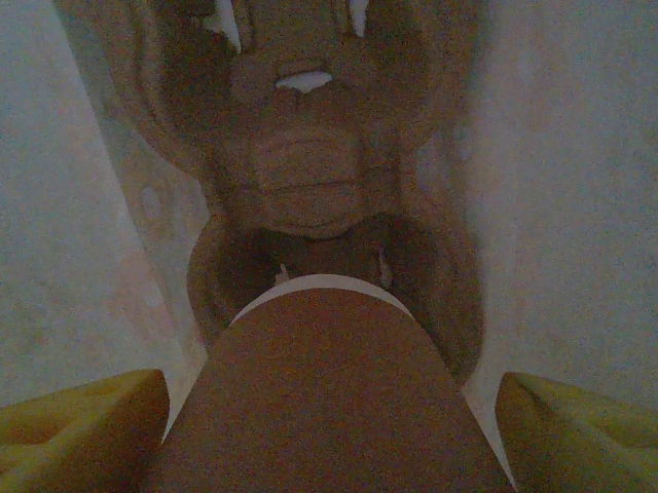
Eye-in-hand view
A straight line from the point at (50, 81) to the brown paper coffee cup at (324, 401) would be 17.4 cm long.
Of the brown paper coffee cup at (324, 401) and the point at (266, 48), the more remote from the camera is the point at (266, 48).
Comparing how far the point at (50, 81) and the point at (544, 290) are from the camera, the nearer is the point at (50, 81).
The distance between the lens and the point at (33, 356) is 22.0 cm.
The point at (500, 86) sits 15.9 cm from the camera.
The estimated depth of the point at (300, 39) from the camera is 14.8 cm.
